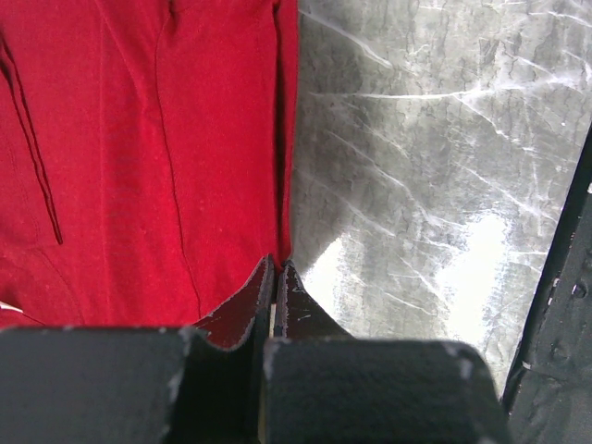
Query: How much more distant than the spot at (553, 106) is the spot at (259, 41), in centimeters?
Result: Approx. 3.2 cm.
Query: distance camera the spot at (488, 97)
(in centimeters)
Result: Approx. 19.1 cm.
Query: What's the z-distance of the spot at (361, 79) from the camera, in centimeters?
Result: Approx. 21.0 cm.
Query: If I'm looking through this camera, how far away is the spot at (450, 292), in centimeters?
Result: Approx. 21.5 cm.
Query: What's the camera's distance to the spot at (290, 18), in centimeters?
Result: Approx. 20.0 cm.
